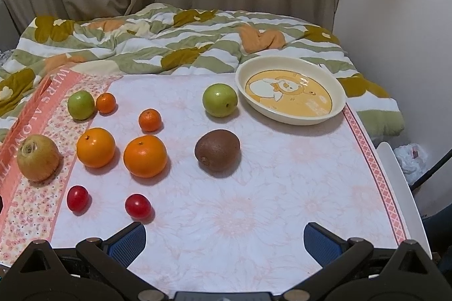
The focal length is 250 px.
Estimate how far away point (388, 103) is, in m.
0.58
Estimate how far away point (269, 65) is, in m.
0.47
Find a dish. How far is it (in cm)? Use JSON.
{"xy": [339, 101], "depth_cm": 39.6}
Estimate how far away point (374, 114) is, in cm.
57.6
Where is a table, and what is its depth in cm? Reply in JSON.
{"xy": [253, 211], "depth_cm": 29.5}
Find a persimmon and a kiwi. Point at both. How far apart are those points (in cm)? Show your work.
Persimmon: at (96, 148), depth ≈ 30.3 cm
Kiwi: at (217, 150), depth ≈ 30.7 cm
Offset across the image ≈ 16.2 cm
Depth offset = 30.7 - 30.3 = 0.4 cm
Straight-line distance = sqrt(offset across the image^2 + depth offset^2) = sqrt(16.2^2 + 0.4^2) = 16.2 cm
